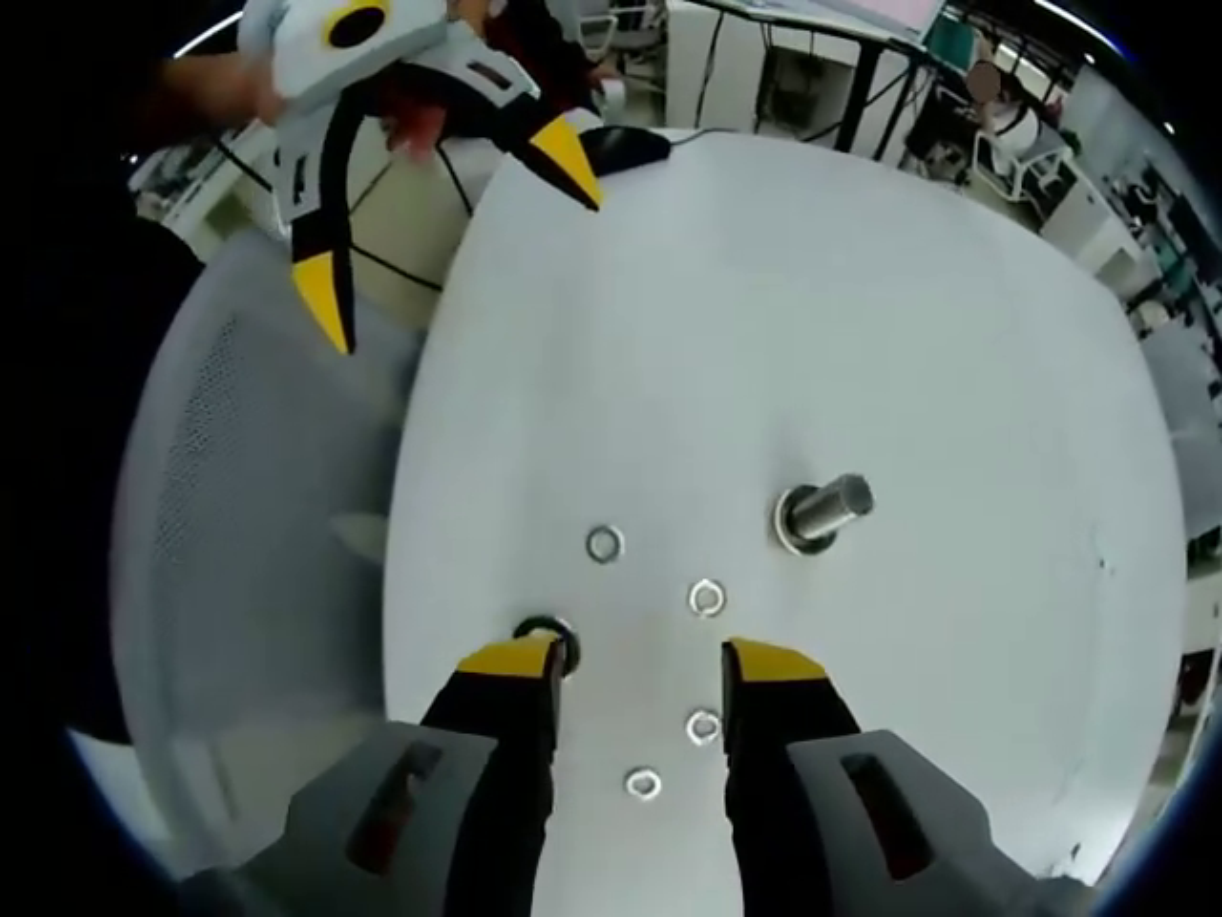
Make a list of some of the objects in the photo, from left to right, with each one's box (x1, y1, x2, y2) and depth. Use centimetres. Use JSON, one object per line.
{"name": "black rubber ring", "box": [512, 615, 580, 678], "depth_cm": 18.6}
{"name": "black computer mouse", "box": [580, 126, 672, 178], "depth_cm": 27.6}
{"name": "small metal ring", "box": [586, 523, 624, 565], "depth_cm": 20.1}
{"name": "metal bolt", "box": [624, 766, 663, 802], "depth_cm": 16.1}
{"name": "metal bolt", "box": [685, 709, 722, 747], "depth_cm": 17.0}
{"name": "metal bolt", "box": [687, 579, 726, 619], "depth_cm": 19.0}
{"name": "metal bolt", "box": [773, 474, 874, 556], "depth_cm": 16.8}

